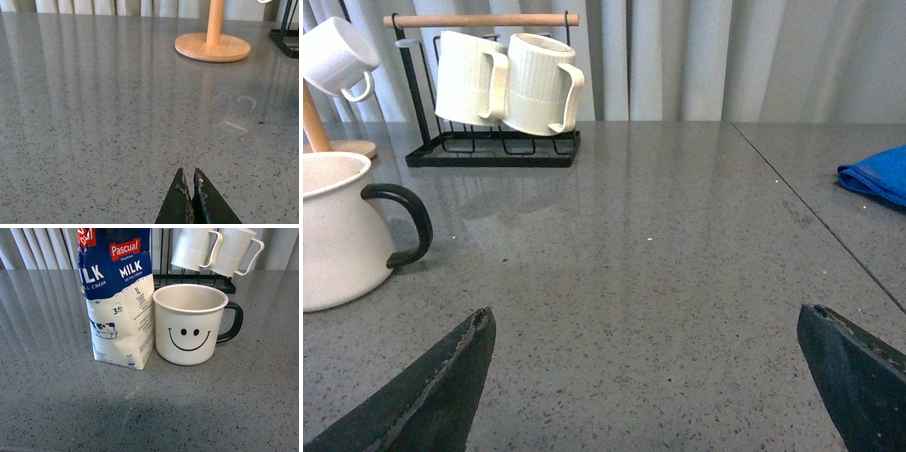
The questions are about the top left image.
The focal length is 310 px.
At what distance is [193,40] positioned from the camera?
531mm

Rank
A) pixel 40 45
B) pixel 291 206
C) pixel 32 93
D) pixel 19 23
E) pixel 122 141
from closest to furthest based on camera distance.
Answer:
pixel 291 206 < pixel 122 141 < pixel 32 93 < pixel 40 45 < pixel 19 23

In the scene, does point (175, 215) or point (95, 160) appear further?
point (95, 160)

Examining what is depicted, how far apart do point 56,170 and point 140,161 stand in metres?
0.07

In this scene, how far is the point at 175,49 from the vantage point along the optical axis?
1.735ft

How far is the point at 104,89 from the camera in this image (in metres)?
0.39

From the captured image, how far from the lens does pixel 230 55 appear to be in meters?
0.47

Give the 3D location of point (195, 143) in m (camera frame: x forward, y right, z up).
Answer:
(0.290, 0.044, -0.030)

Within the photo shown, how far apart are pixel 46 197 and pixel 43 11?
2.010 ft

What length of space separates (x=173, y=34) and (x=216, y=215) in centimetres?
56.7

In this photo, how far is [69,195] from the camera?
227mm

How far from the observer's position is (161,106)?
353 millimetres

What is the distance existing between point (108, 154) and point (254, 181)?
125 mm

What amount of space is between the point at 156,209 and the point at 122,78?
0.24 m

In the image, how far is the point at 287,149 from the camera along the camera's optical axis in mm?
284

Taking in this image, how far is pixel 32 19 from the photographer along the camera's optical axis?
681 mm

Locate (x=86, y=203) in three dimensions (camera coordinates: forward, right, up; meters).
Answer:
(0.220, -0.045, -0.066)

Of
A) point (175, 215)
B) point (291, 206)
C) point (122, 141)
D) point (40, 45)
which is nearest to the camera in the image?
point (175, 215)

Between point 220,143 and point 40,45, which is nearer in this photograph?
point 220,143

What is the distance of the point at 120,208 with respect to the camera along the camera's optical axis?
0.22 metres

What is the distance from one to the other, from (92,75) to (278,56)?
12.48 inches

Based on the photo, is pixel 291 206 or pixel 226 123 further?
pixel 226 123

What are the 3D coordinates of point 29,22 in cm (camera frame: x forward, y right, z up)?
(65.5, -25.8, 19.3)
